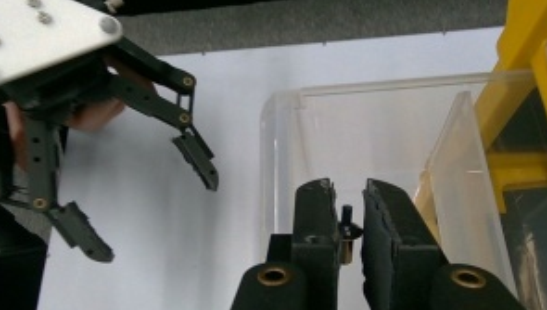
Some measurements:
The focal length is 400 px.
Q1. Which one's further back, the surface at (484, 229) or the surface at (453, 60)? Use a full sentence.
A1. Given the surface at (484, 229) and the surface at (453, 60), the farther one from the lens is the surface at (453, 60).

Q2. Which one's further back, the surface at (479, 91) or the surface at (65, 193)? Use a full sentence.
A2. Of the surface at (479, 91) and the surface at (65, 193), the more remote from the camera is the surface at (65, 193).

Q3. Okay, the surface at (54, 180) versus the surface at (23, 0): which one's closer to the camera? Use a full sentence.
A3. Of the surface at (23, 0) and the surface at (54, 180), the one nearer the lens is the surface at (23, 0).

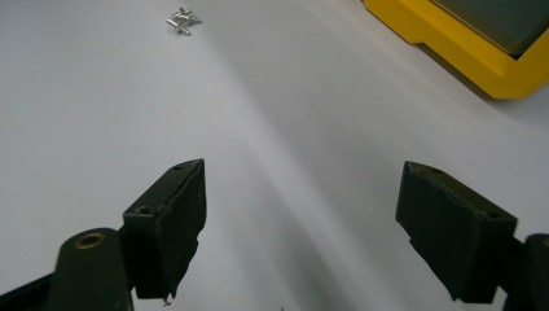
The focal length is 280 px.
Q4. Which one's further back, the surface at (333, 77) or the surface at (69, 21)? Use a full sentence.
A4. Given the surface at (333, 77) and the surface at (69, 21), the farther one from the lens is the surface at (69, 21).

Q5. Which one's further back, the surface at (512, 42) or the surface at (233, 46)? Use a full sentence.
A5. Of the surface at (512, 42) and the surface at (233, 46), the more remote from the camera is the surface at (233, 46).

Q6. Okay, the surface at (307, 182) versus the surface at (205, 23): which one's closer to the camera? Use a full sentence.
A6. Of the surface at (205, 23) and the surface at (307, 182), the one nearer the lens is the surface at (307, 182).

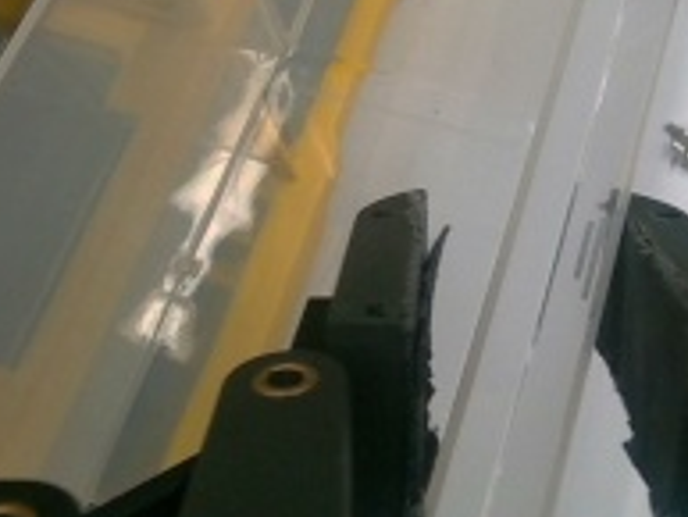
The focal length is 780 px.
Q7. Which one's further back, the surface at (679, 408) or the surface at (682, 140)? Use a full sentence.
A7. Given the surface at (679, 408) and the surface at (682, 140), the farther one from the lens is the surface at (682, 140).

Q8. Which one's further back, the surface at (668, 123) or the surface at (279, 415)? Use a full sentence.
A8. Of the surface at (668, 123) and the surface at (279, 415), the more remote from the camera is the surface at (668, 123).

